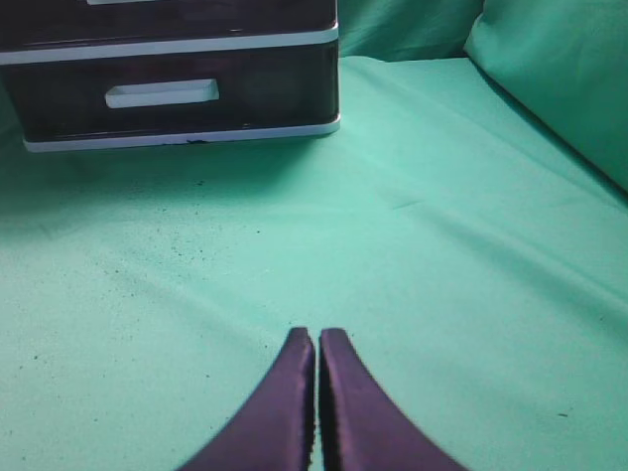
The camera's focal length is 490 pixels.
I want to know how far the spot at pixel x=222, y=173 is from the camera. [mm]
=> Close to 445 mm.
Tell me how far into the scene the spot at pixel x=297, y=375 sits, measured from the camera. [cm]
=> I'd estimate 9.2 cm.
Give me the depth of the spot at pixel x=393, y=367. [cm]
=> Close to 26.8 cm.
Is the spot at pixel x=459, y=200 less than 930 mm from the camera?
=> yes
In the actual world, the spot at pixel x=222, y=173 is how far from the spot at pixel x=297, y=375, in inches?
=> Roughly 14.7 in.
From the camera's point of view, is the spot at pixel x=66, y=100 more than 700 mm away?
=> no
